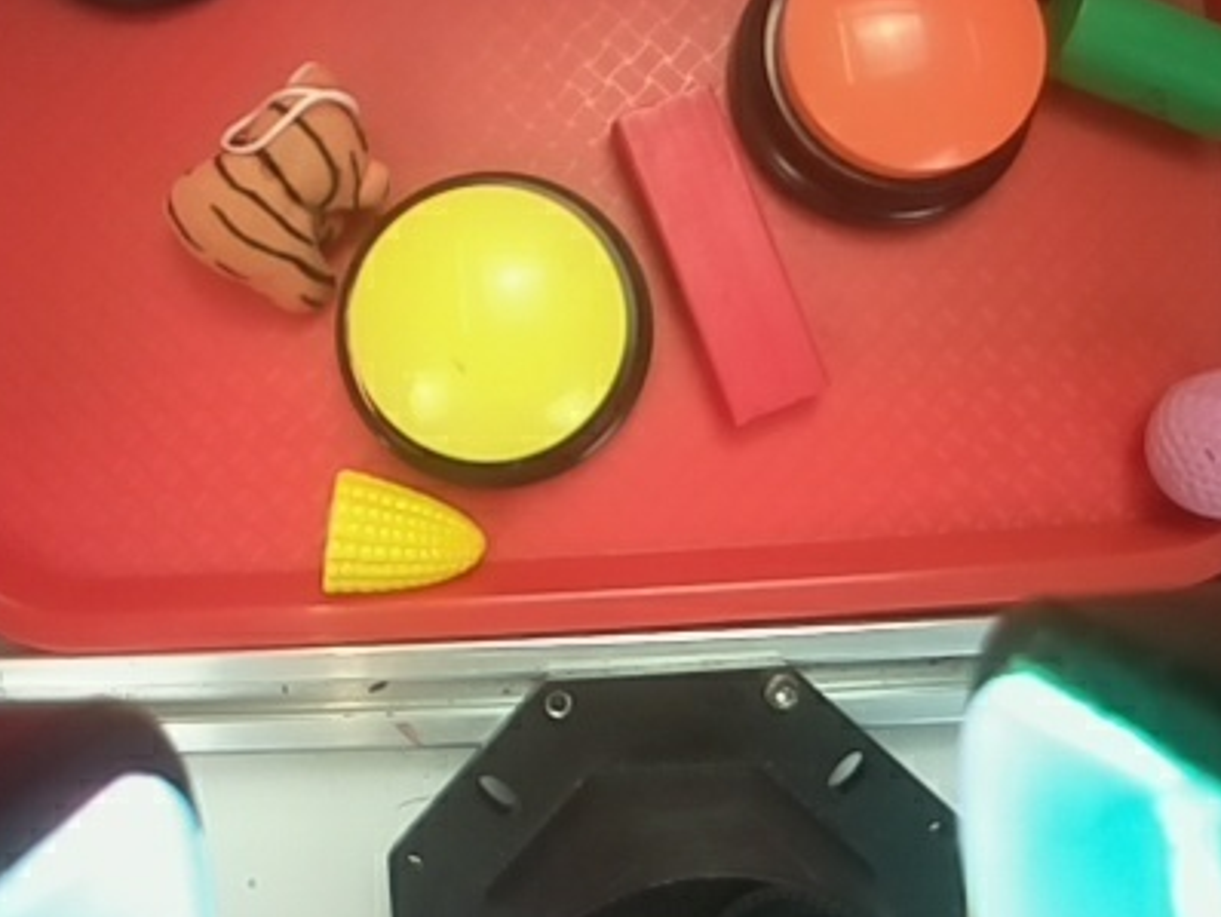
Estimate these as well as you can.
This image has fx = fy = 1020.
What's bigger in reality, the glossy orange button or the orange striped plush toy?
glossy orange button
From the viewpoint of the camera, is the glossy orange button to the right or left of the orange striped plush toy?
right
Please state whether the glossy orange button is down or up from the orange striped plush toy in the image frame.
up
